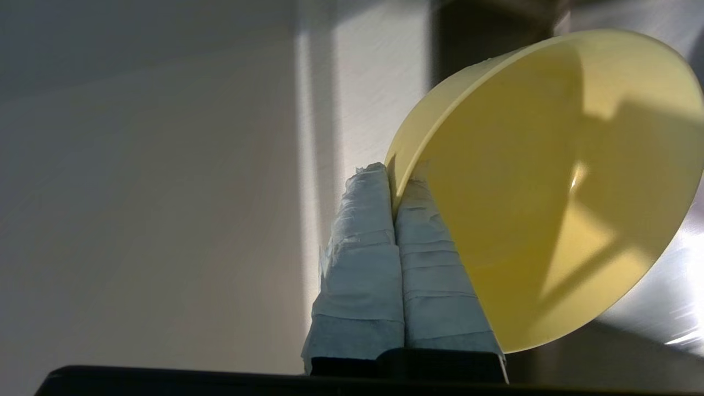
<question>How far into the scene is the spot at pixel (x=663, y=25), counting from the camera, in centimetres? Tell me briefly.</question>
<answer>Roughly 35.7 centimeters from the viewpoint.</answer>
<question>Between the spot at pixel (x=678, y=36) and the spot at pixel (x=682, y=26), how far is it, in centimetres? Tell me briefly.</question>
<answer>approx 0.9 centimeters</answer>
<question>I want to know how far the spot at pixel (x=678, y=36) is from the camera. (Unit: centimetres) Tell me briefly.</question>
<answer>Roughly 34.9 centimeters from the viewpoint.</answer>
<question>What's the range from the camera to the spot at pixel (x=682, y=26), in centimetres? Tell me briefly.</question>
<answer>Depth: 34.8 centimeters.</answer>
